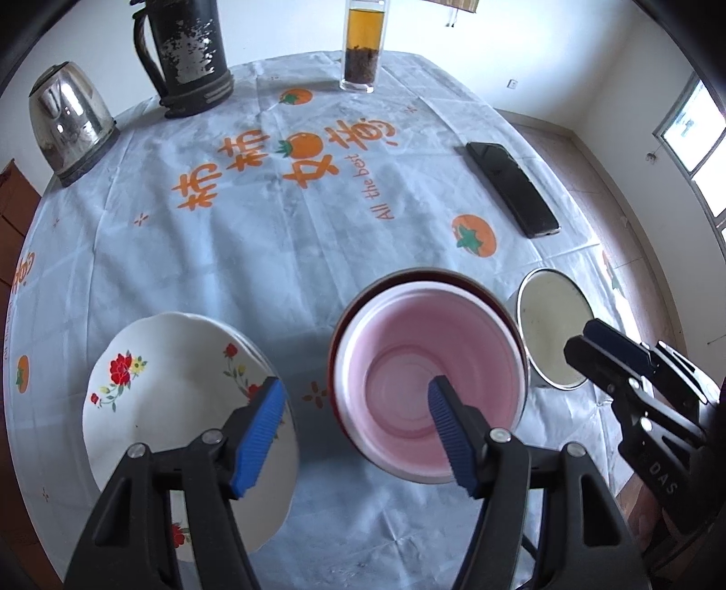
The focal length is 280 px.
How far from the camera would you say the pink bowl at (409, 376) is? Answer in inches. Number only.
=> 7.2
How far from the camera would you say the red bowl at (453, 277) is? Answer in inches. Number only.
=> 6.7
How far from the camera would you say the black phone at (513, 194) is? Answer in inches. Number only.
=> 11.2
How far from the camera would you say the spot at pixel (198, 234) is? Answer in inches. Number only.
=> 9.2
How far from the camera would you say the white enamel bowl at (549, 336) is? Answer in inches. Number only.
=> 9.0
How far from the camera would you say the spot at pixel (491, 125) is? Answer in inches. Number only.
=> 14.0
